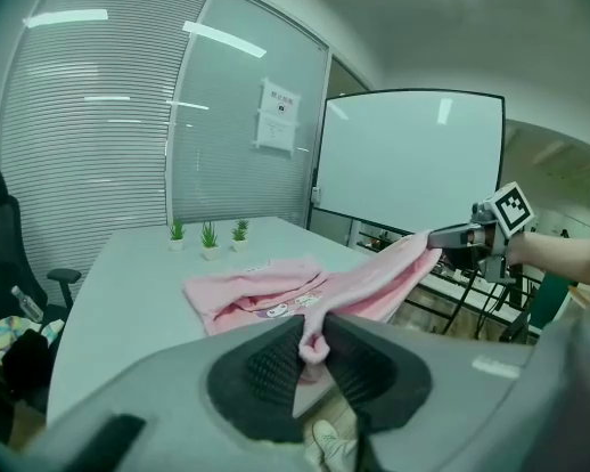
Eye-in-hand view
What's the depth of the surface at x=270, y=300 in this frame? The range from the camera to the surface at x=270, y=300 is 0.401 m.
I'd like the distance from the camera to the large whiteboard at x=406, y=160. The z-distance from the camera to the large whiteboard at x=406, y=160 is 0.847 m.
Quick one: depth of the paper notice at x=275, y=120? Seen from the camera, the paper notice at x=275, y=120 lies at a depth of 1.086 m.
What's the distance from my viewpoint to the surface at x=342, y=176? From the viewpoint of this photo, the surface at x=342, y=176 is 1.160 m away.
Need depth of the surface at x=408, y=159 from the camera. Seen from the camera, the surface at x=408, y=159 lies at a depth of 0.836 m.
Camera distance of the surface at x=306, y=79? The estimated depth of the surface at x=306, y=79 from the camera is 1.107 m.
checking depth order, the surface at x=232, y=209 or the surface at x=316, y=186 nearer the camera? Looking at the surface at x=232, y=209 and the surface at x=316, y=186, the camera sits closer to the surface at x=232, y=209.
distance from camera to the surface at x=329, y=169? The surface at x=329, y=169 has a depth from the camera of 1.222 m.
